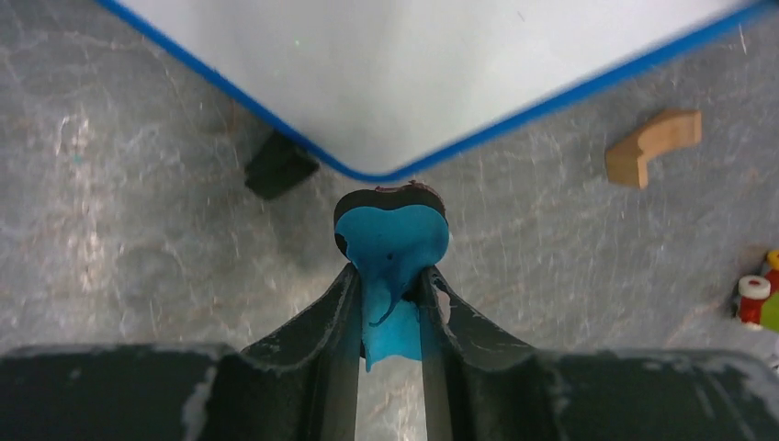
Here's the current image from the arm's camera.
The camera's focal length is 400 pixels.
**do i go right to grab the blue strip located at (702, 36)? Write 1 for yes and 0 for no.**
1

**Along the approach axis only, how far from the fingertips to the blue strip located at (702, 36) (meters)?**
0.022

